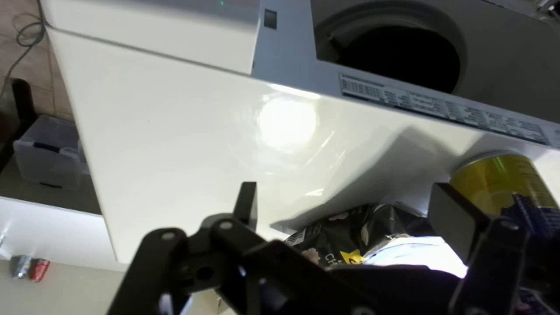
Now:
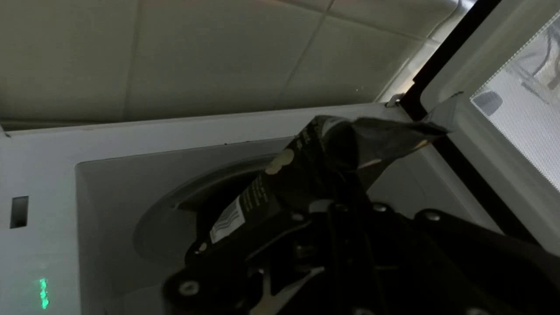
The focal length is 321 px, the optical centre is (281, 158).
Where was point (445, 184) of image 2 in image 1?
out of view
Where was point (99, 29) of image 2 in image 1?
out of view
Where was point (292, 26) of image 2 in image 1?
out of view
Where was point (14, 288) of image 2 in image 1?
out of view
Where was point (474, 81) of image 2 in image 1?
out of view
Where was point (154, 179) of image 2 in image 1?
out of view
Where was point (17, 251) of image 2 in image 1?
out of view
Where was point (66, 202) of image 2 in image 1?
out of view
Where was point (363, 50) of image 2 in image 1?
out of view
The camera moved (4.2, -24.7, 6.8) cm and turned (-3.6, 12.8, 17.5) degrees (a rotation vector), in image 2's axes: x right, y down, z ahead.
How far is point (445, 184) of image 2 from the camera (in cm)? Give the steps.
In image 1: out of view, so can't triangulate
Depth by eye ≈ 34.8 cm
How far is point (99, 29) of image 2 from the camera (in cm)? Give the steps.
In image 1: out of view, so can't triangulate
Depth by eye ≈ 23.2 cm
